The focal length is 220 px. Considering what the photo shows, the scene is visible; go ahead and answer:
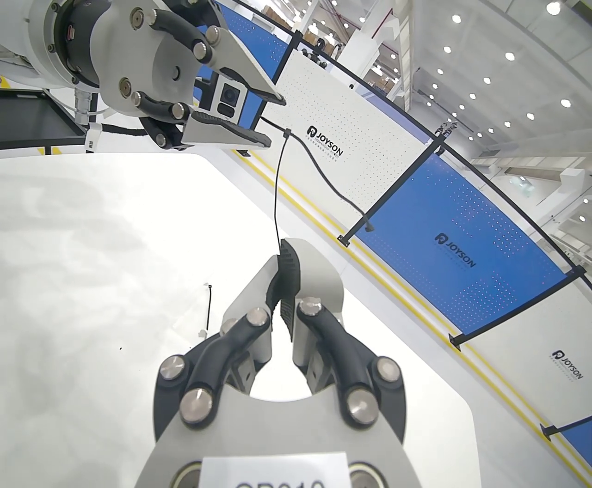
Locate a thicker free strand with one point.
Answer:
(324, 178)

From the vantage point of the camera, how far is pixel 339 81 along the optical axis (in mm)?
1314

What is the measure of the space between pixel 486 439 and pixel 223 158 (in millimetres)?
2908

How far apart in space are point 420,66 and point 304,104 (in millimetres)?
4688

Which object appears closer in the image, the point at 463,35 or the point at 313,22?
the point at 463,35

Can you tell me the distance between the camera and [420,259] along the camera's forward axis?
56.74 inches

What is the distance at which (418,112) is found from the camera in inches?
181.15

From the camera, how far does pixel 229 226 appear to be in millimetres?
484

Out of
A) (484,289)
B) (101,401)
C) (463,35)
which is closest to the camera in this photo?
(101,401)

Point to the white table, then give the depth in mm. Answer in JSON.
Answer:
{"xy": [92, 258], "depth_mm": 288}

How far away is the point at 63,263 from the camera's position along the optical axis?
26.3cm

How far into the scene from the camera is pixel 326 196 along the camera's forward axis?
154.5 cm

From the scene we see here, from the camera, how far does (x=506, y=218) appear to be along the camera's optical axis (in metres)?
1.218

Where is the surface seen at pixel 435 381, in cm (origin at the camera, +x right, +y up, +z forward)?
(33.4, -33.2, 50.5)

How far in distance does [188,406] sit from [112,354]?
0.840 ft

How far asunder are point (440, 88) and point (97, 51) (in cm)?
603.2

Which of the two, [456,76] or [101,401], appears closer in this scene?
[101,401]

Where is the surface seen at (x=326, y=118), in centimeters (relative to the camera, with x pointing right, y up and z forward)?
(22.2, 73.9, 139.1)

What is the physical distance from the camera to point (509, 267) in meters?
1.281
